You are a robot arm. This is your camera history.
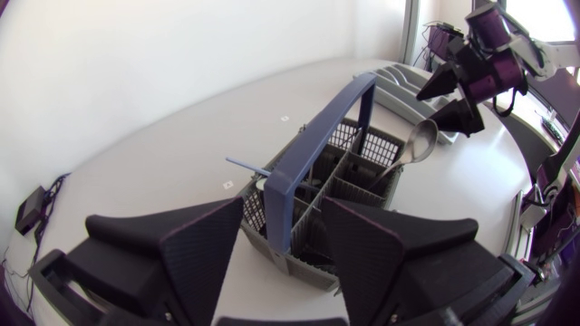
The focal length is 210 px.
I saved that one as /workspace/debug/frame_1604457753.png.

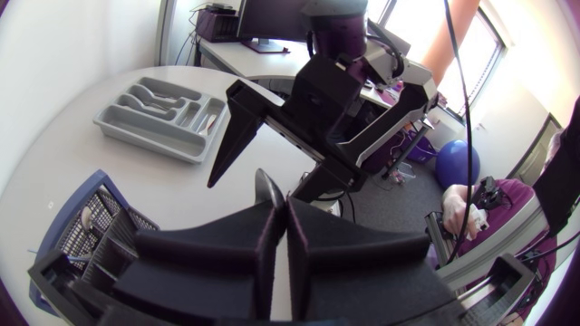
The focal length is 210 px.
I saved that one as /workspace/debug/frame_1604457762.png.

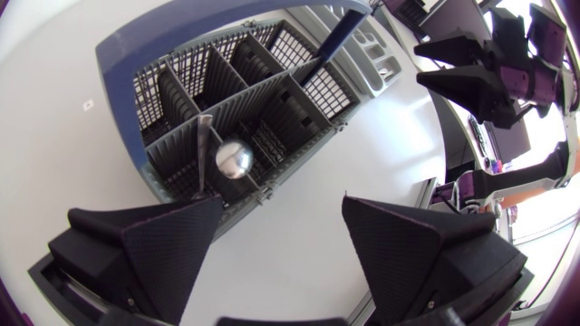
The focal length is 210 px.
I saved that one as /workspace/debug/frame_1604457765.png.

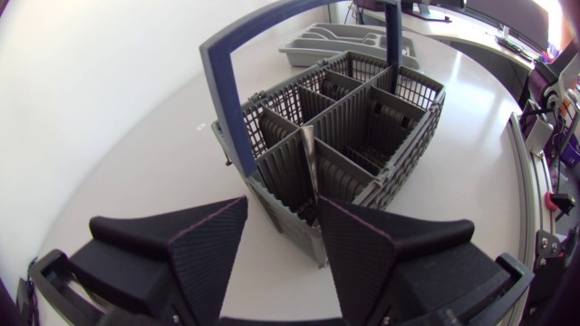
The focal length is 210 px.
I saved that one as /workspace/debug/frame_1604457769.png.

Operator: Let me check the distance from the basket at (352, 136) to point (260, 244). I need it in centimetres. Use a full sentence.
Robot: The Euclidean distance from the basket at (352, 136) to point (260, 244) measures 18.0 cm.
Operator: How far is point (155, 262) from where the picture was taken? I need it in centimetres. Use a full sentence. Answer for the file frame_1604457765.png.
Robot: The camera sees point (155, 262) at a depth of 4.8 cm.
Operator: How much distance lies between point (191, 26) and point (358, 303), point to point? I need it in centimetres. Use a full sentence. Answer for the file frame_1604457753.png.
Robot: The distance from point (191, 26) to point (358, 303) is 67.6 cm.
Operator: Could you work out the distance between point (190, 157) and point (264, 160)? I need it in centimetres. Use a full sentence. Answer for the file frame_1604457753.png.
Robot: The 3D distance between point (190, 157) and point (264, 160) comes to 17.7 cm.
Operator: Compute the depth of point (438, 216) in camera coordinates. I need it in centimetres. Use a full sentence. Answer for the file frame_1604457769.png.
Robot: From where the picture was taken, point (438, 216) is about 18.8 cm away.
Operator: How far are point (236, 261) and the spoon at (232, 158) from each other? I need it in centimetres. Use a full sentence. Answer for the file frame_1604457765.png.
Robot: In the real scene, point (236, 261) and the spoon at (232, 158) are separated by 15.1 cm, point to point.
